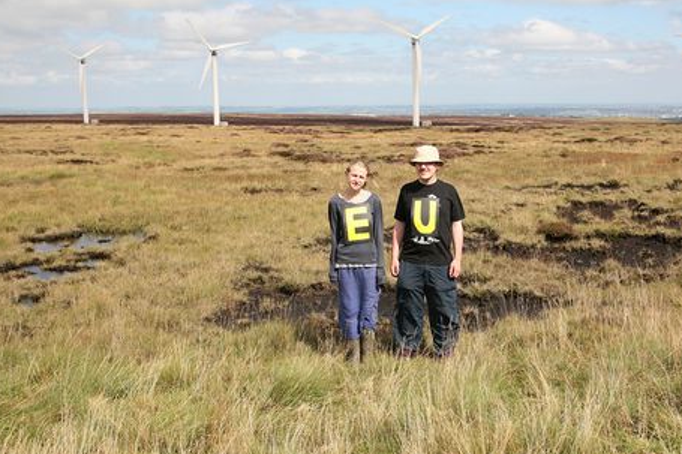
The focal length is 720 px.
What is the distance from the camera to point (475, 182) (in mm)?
29013

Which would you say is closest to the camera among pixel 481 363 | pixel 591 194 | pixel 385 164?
pixel 481 363

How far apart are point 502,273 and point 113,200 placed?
15040 millimetres

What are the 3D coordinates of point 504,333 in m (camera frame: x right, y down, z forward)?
(2.11, 1.37, 9.10)

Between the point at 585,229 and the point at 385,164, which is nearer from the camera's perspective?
the point at 585,229

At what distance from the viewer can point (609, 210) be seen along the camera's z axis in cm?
2117

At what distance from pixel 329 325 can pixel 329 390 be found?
10.9 feet

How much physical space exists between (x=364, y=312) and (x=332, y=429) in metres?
2.82

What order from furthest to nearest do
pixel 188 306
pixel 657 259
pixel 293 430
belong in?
1. pixel 657 259
2. pixel 188 306
3. pixel 293 430

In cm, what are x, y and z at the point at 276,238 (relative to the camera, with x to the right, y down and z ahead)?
(-155, 30, 1780)

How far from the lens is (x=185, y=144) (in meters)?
54.5

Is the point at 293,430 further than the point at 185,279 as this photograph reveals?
No

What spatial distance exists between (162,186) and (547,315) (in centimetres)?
2002

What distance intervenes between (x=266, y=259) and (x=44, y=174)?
18.6 meters

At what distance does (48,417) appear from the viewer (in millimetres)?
6163

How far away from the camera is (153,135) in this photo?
71.1m

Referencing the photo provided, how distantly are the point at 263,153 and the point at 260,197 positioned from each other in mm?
21300

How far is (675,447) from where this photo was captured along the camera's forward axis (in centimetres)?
497

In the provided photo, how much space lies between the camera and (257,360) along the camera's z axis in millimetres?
8272

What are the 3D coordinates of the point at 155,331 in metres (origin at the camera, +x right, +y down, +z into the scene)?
(-2.57, 1.47, 10.31)

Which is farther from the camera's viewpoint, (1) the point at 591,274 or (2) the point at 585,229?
(2) the point at 585,229

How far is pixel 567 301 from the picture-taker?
37.7 feet

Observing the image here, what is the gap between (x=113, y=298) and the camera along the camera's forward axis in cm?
1246
